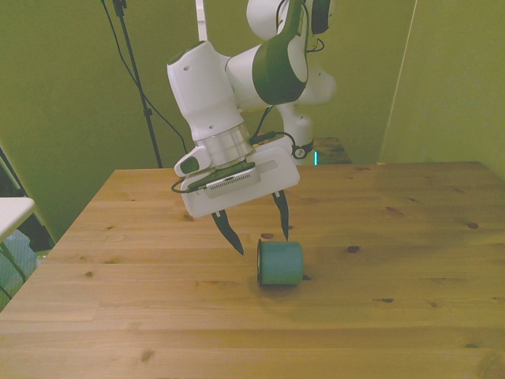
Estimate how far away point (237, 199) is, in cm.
52.1
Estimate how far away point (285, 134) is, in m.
0.496
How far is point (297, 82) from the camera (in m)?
0.460
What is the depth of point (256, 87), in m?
0.468
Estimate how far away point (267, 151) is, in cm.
49.1
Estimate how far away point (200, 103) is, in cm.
44.2
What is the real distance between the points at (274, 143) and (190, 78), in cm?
16.0
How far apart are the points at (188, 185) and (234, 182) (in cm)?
7.7
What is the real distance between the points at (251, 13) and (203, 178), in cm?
36.0
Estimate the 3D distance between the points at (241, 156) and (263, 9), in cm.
31.3
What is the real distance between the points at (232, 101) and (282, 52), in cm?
10.0
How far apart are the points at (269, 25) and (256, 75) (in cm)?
21.0
